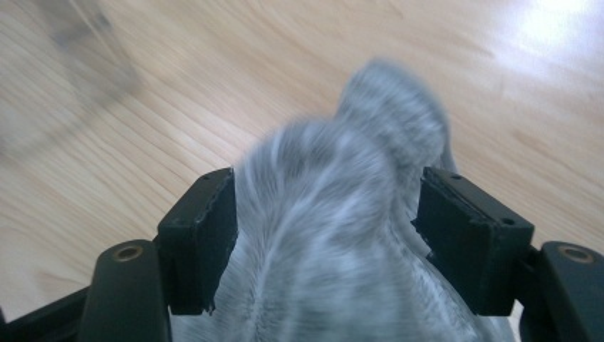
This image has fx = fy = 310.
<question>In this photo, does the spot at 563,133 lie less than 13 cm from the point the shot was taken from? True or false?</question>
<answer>False.</answer>
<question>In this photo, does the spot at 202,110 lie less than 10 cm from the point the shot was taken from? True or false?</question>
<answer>False.</answer>
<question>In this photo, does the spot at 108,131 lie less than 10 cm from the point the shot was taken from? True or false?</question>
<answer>False.</answer>
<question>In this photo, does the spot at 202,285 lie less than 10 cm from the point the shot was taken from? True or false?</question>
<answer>True.</answer>
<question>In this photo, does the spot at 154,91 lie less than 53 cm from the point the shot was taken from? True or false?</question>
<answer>True.</answer>
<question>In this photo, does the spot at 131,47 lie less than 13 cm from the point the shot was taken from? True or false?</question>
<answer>False.</answer>
